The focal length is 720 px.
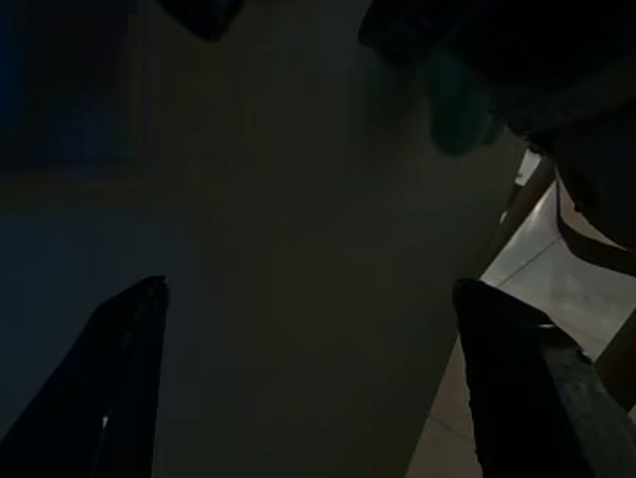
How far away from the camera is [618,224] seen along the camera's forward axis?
144mm

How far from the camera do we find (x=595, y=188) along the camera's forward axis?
0.458 feet

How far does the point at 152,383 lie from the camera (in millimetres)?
95

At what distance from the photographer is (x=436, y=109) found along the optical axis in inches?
12.94

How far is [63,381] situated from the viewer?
80mm

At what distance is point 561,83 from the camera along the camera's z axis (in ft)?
0.40

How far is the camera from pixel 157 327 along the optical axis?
0.330 feet

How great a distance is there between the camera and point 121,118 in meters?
0.19

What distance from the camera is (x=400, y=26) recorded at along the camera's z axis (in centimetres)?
11.3
